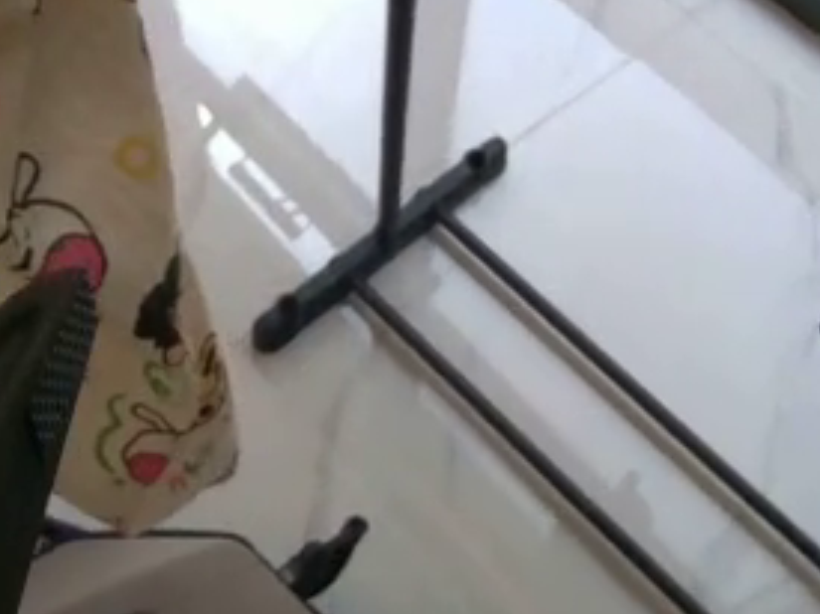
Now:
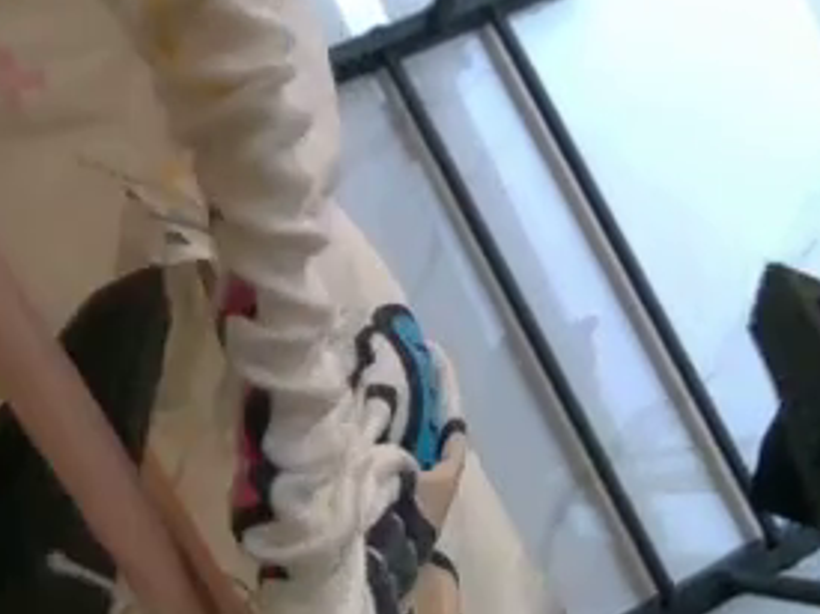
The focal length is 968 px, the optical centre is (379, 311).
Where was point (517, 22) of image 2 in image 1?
[462, 214]
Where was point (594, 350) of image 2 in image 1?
[646, 504]
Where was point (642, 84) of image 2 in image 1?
[596, 235]
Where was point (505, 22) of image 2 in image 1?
[451, 217]
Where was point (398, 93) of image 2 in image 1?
[371, 310]
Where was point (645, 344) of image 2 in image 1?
[691, 475]
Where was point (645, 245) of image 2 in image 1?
[655, 380]
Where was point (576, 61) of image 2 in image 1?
[528, 233]
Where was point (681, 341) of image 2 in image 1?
[729, 464]
